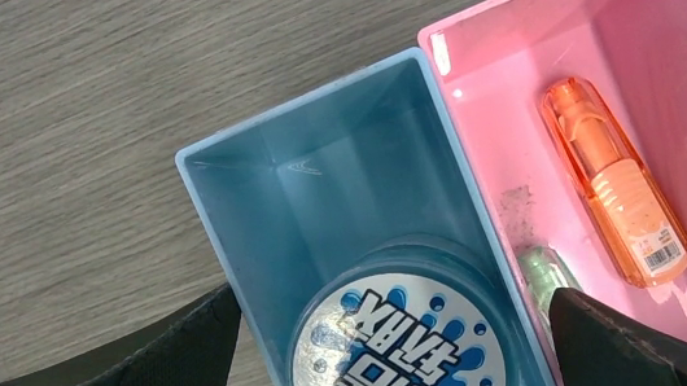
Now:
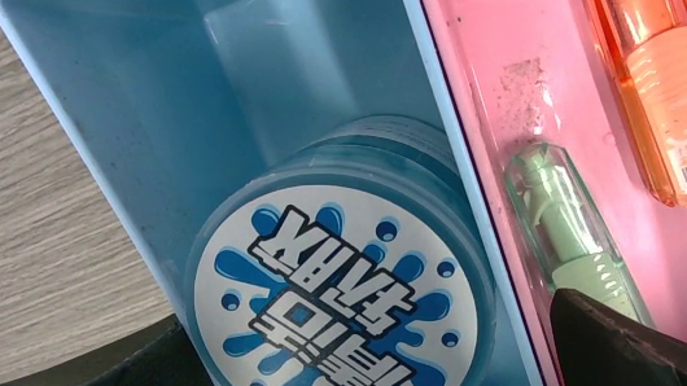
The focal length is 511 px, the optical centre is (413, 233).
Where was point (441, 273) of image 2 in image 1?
moved
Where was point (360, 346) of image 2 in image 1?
moved
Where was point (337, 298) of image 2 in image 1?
moved
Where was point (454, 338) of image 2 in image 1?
moved
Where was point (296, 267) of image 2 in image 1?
moved
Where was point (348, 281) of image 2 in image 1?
moved
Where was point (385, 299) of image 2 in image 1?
moved
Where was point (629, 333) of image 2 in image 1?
on the gripper
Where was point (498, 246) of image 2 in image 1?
moved
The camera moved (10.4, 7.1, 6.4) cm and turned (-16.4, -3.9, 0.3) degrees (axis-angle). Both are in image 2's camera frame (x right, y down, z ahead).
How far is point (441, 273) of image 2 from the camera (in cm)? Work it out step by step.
Same point in image 1: it moved, so can't triangulate
Depth ≈ 9.1 cm
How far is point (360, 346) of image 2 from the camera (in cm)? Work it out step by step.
Same point in image 1: it moved, so can't triangulate
Depth ≈ 9.9 cm
